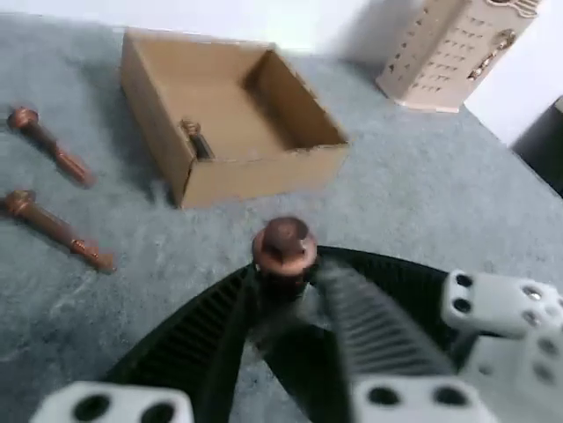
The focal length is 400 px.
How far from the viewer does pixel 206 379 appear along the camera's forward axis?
0.277 feet

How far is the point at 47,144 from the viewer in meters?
0.28

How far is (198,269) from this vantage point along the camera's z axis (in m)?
0.25

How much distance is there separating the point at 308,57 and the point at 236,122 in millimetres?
200

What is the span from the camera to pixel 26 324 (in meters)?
0.20

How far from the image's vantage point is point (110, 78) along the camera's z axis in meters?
0.34

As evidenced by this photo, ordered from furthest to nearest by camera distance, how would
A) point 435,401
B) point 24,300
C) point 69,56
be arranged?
point 69,56 > point 24,300 > point 435,401

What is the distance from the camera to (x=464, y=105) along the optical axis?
0.59 m

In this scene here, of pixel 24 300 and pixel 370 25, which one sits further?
pixel 370 25

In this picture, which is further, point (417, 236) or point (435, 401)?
point (417, 236)

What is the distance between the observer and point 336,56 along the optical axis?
0.54m

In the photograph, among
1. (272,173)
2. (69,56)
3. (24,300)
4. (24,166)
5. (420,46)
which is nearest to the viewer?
(24,300)

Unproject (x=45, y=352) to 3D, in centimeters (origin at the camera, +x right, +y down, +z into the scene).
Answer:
(-11.5, 6.8, 19.3)

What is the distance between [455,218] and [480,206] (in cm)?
5.2

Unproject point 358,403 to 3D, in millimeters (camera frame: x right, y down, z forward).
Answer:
(14, 35, 73)

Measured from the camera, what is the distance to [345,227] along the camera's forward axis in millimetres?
327

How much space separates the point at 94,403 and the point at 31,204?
205mm

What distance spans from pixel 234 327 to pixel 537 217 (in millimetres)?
457

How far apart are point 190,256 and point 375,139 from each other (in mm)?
265

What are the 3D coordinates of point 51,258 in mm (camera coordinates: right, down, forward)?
(-129, 26, 224)

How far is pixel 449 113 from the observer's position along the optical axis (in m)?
0.55

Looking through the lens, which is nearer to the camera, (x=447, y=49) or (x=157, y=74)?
(x=157, y=74)

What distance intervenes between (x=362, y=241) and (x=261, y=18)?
1.034 ft
